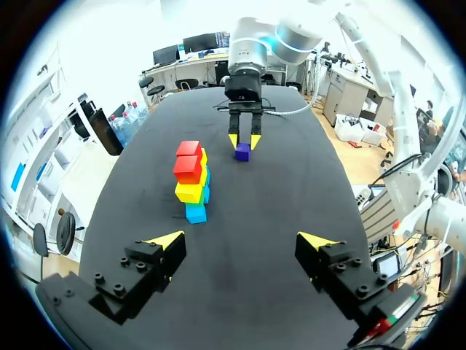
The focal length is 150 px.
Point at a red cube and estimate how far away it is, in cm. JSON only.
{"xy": [188, 168], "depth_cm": 19.5}
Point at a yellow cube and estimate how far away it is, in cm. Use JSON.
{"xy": [188, 193], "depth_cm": 20.6}
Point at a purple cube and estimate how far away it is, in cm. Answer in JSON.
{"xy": [243, 149], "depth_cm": 34.0}
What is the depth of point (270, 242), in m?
0.243
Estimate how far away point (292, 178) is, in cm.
32.2
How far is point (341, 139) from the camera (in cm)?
157.1
